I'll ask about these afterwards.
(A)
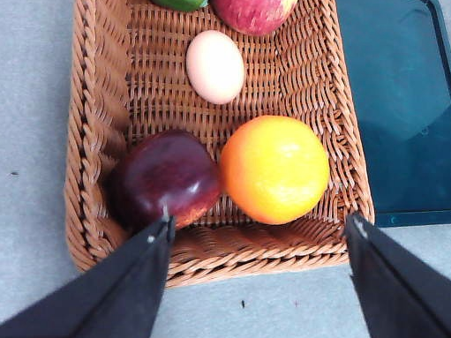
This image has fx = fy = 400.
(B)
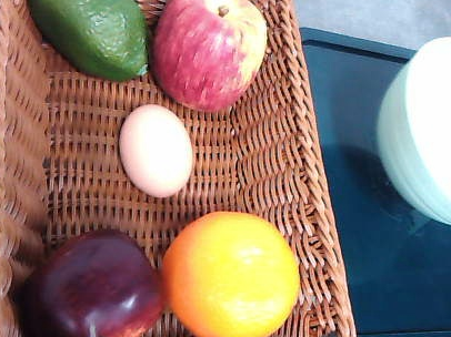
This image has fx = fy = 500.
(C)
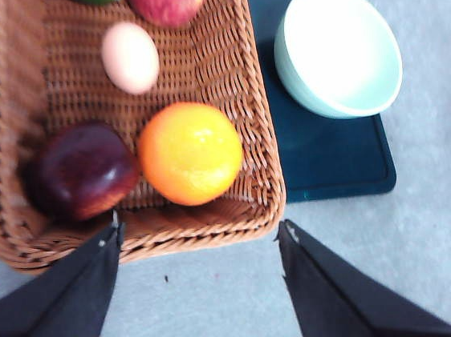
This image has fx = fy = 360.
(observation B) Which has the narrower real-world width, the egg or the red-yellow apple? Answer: The egg
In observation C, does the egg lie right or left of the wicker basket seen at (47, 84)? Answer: Right
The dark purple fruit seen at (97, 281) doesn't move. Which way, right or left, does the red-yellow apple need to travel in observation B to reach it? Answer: Left
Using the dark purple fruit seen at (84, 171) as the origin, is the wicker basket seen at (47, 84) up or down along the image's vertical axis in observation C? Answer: Up
